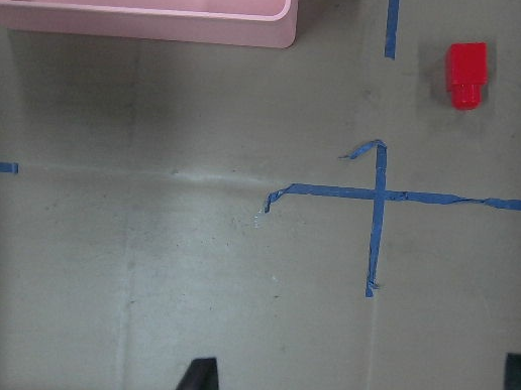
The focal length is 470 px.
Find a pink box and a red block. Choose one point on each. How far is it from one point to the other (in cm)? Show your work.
Pink box: at (233, 0), depth ≈ 46.5 cm
Red block: at (466, 72), depth ≈ 42.6 cm
Gap across the image ≈ 23.4 cm
Depth gap = 46.5 - 42.6 = 3.9 cm
Distance = √(gap across the image² + depth gap²) = √(23.4² + 3.9²) = 23.7 cm
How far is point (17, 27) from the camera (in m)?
0.453
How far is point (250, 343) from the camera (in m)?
0.474
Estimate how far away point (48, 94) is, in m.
0.480
